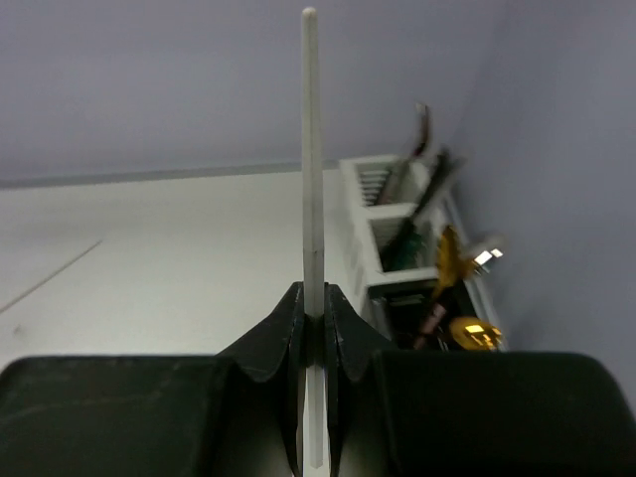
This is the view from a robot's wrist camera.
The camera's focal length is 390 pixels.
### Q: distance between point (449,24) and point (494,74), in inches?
3.8 inches

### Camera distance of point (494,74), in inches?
21.9 inches

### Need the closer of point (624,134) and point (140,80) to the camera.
point (624,134)

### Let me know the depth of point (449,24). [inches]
20.7 inches

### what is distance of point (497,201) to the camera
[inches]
22.6 inches

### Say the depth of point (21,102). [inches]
22.3 inches

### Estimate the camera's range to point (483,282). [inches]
23.7 inches

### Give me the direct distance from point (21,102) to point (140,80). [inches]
7.2 inches

